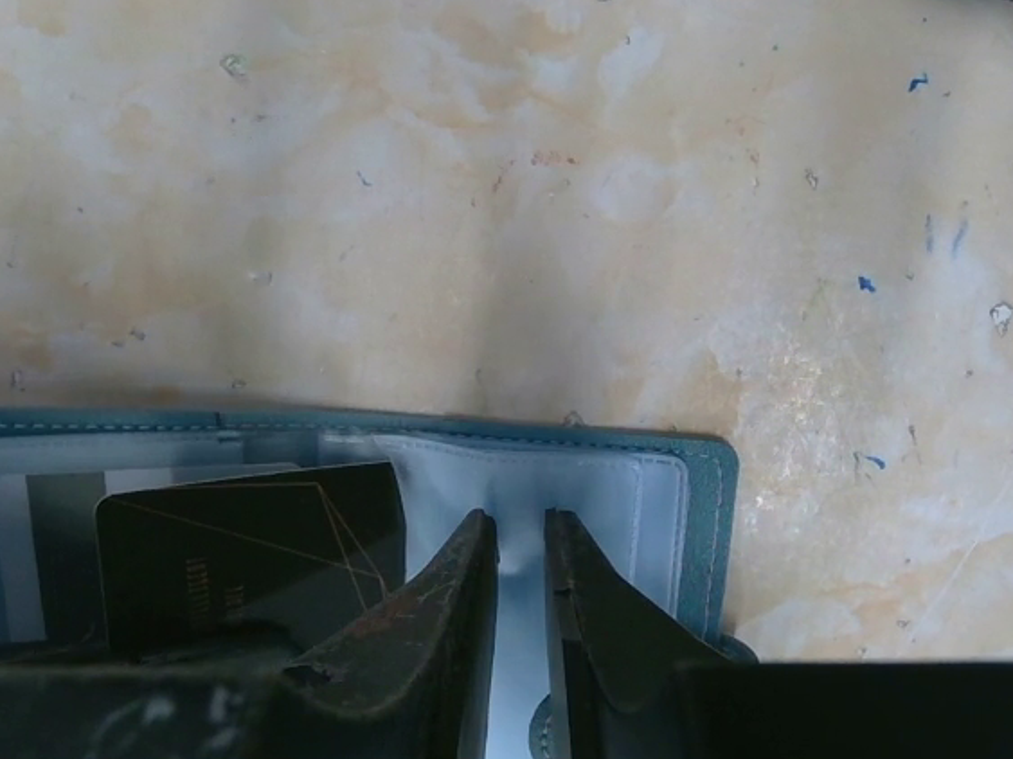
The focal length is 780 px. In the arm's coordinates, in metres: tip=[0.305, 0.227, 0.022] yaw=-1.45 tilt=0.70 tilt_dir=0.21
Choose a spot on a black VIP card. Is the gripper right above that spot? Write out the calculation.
Black VIP card: pixel (270, 547)
Where the gripper would land: (525, 515)
Error right in the image ≈ -0.047 m
Error up in the image ≈ -0.004 m
Image right, in the arm's axes = (cos(yaw), sin(yaw)) = (cos(-1.45), sin(-1.45)) = (0.121, -0.993)
Image up, in the arm's axes = (-sin(yaw), cos(yaw)) = (0.993, 0.121)
Move = error right · image right + error up · image up = -0.047 · (0.121, -0.993) + (-0.004) · (0.993, 0.121) = (-0.010, 0.046) m
New position = tip + move = (0.305, 0.227) + (-0.010, 0.046) = (0.295, 0.273) m
Distance to move = √((-0.010)² + 0.046²) = 0.047 m
Lined up (within 0.02 m)? 0.047 ≥ 0.02, so no
